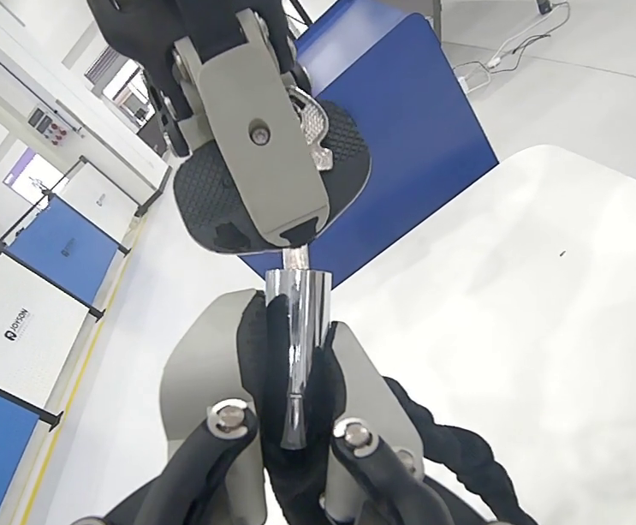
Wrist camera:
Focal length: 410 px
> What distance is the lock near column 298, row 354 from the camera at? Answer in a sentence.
In camera coordinates, the lock near column 298, row 354 has a depth of 10.8 centimetres.
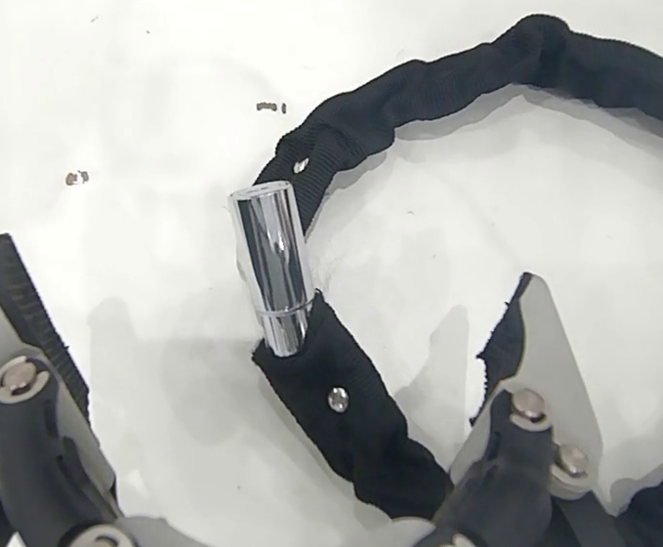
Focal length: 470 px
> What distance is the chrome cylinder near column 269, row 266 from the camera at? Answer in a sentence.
In camera coordinates, the chrome cylinder near column 269, row 266 has a depth of 12.6 centimetres.
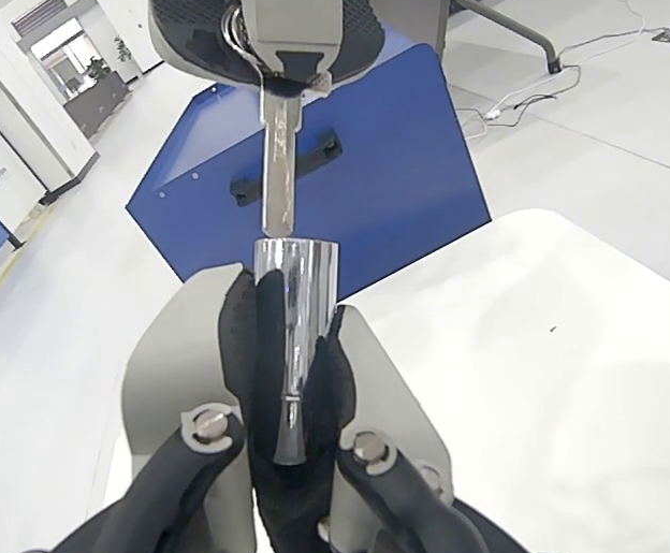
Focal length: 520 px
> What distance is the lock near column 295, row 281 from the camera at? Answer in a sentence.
In camera coordinates, the lock near column 295, row 281 has a depth of 11.2 centimetres.
